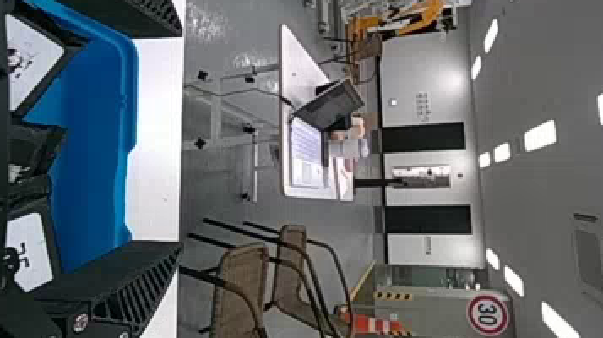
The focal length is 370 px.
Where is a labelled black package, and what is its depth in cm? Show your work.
Location: (36, 139)
Edges: (36, 174), (38, 125)
Span in the image = √((38 - 36)² + (174 - 125)²) = 49 px
Real span ≈ 4.3 cm
Distance from the camera = focal length × real span / span in the image = 370 × 4.3 / 49 = 32.5 cm
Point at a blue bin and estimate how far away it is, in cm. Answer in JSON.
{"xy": [88, 102], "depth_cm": 37.9}
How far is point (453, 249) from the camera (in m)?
9.064
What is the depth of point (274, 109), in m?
3.046
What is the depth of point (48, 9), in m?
0.304
